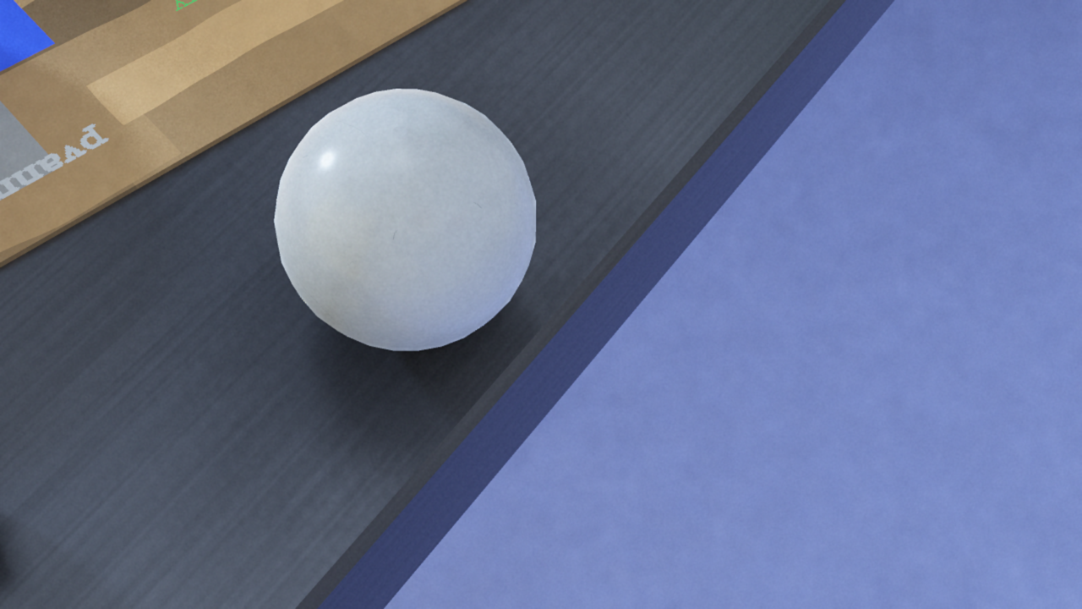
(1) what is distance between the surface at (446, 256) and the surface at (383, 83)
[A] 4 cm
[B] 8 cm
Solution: B
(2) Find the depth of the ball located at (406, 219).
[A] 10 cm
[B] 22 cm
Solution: B
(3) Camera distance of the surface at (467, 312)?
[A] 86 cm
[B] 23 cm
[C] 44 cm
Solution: B
